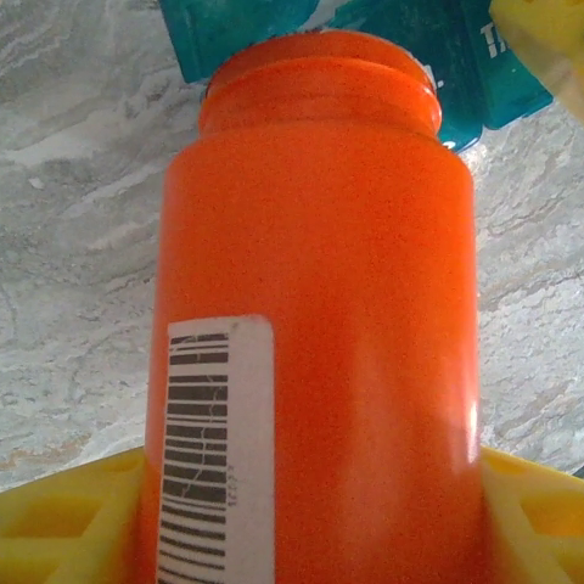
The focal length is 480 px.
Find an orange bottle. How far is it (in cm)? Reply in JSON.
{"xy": [320, 304], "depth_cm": 5.9}
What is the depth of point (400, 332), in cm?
6.1
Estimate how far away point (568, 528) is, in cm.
6.8
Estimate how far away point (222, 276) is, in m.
0.06
